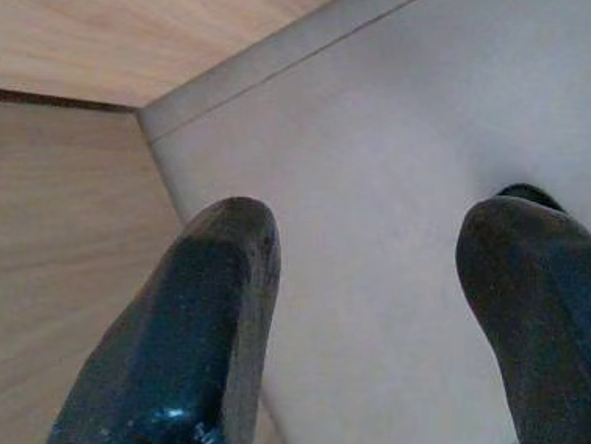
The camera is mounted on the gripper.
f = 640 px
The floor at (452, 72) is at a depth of 60.1 centimetres.
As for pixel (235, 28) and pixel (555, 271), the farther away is pixel (235, 28).
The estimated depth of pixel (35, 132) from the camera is 48.5 centimetres.
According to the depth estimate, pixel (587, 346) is 6.1 centimetres from the camera.
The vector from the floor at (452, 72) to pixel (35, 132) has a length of 37.6 centimetres.
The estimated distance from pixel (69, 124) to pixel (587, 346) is 53.2 centimetres.
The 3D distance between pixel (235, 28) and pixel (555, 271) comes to 52.2 centimetres.
